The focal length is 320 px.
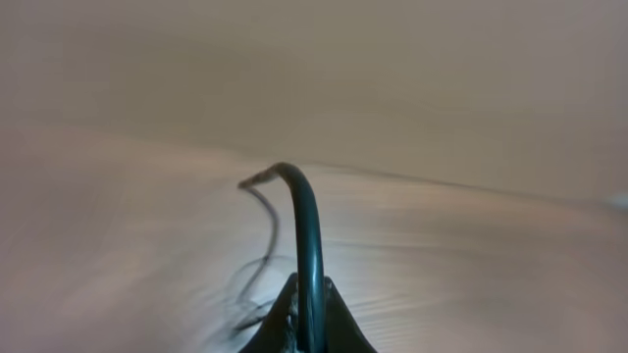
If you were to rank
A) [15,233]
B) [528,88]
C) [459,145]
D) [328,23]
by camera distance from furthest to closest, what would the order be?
1. [459,145]
2. [528,88]
3. [15,233]
4. [328,23]

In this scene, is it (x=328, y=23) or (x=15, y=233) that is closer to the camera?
(x=328, y=23)

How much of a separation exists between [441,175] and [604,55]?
0.354 m

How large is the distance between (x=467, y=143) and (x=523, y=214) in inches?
12.97

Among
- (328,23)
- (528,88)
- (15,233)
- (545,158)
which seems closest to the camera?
(328,23)

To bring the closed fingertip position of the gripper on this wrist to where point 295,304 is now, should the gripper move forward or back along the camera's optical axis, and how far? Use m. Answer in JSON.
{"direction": "back", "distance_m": 0.022}

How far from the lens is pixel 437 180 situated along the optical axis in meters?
0.767

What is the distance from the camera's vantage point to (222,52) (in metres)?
0.424

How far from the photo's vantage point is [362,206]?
2.216 feet

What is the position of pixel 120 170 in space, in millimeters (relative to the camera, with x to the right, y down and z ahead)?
(-343, -12, 558)

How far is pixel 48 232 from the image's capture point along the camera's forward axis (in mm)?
477

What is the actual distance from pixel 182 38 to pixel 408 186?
0.552 metres

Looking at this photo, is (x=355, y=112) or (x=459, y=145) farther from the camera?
(x=459, y=145)

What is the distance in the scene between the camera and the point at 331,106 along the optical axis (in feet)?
1.734

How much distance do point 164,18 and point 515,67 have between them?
498mm

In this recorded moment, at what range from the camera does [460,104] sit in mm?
546

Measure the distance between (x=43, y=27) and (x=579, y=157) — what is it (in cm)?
99.8

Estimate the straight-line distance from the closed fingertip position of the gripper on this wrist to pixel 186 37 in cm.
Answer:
40.5

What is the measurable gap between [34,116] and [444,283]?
787mm

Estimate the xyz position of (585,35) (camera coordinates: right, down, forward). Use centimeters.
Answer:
(37.8, -19.8, 44.1)

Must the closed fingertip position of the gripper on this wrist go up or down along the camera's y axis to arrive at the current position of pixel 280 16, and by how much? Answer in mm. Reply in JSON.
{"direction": "up", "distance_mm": 230}

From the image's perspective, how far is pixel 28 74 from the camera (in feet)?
1.428

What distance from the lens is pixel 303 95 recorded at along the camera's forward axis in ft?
1.655

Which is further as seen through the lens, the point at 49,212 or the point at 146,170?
the point at 146,170

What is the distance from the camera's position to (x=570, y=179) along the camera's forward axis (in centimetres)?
80.2

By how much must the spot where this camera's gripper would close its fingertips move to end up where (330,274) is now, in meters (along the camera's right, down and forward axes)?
(0.028, 0.142, 0.484)

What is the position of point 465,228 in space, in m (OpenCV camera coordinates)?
(0.347, 0.120, 0.731)
